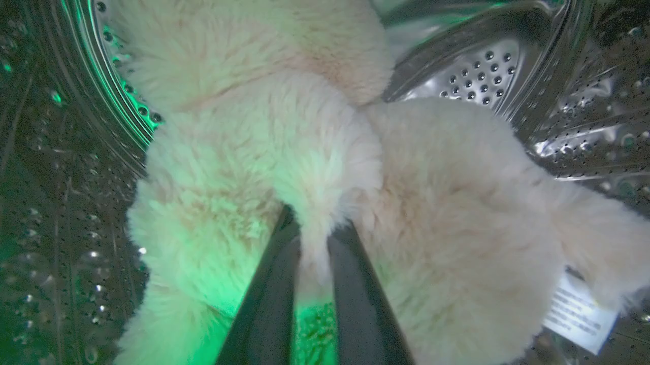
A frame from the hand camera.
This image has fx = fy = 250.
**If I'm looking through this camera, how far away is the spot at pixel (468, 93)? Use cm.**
29.0 cm

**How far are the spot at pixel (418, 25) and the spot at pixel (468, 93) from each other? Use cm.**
10.3 cm

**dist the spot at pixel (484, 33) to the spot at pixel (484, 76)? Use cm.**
4.6 cm

